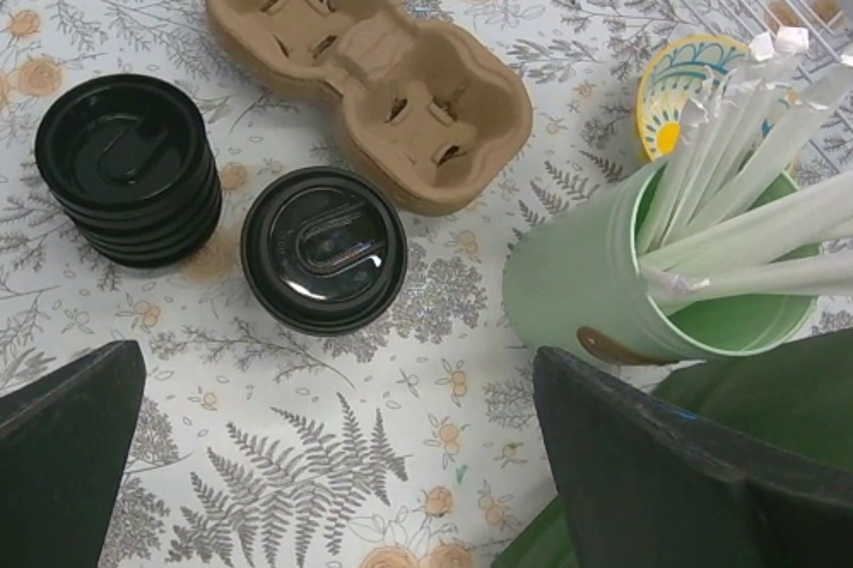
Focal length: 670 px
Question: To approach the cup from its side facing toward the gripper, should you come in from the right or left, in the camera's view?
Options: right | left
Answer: left

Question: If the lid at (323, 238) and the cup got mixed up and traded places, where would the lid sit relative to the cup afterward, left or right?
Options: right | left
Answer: right

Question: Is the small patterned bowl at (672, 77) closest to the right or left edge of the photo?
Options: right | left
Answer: right

